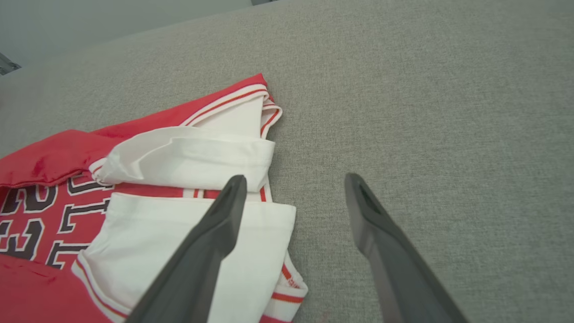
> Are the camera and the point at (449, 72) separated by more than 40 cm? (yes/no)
No.
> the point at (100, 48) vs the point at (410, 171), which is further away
The point at (100, 48).
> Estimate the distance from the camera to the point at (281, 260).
15.1 cm.
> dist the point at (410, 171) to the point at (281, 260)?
10.4 cm.
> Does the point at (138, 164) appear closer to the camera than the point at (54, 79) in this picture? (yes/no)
Yes.
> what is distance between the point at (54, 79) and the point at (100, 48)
8.3 cm.
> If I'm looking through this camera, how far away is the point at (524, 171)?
15.5 cm.
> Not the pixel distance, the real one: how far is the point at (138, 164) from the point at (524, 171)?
26.1 cm.
